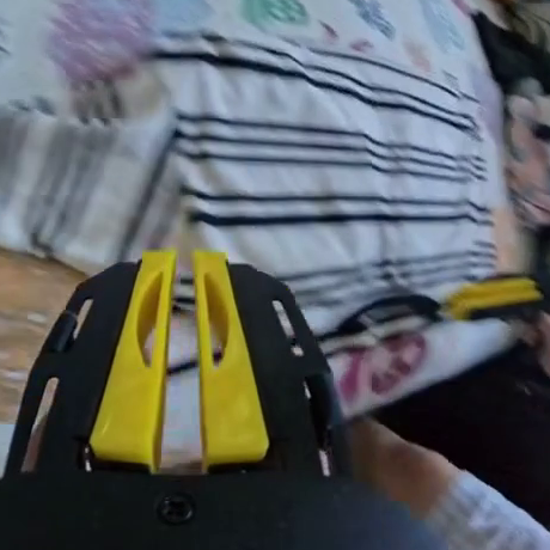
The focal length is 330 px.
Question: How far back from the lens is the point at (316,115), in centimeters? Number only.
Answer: 38

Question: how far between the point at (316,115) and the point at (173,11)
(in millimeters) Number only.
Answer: 210

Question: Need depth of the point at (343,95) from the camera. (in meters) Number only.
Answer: 0.40

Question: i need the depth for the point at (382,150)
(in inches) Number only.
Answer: 17

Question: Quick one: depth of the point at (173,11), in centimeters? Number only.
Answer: 30

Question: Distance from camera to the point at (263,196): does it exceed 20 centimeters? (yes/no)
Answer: Yes.

